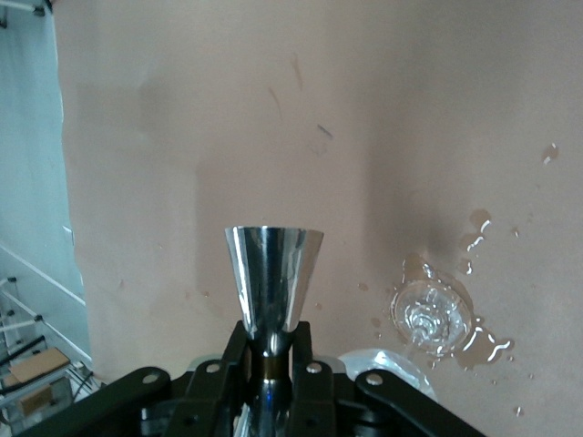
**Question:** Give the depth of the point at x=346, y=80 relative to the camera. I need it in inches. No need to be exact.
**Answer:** Around 12 in.

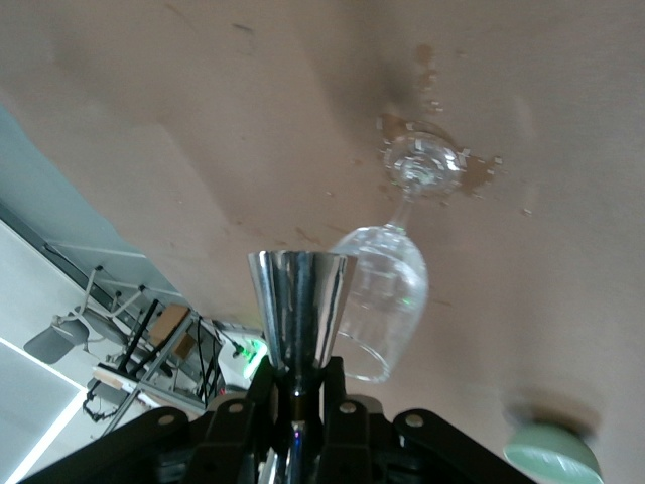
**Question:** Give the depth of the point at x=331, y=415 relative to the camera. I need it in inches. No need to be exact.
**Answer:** Around 4 in.

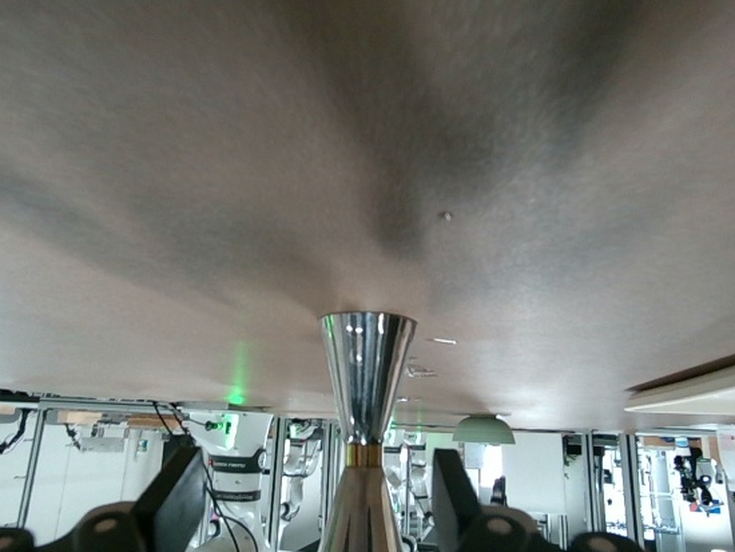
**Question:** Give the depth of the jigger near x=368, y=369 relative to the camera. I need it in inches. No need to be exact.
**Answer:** Around 8 in.

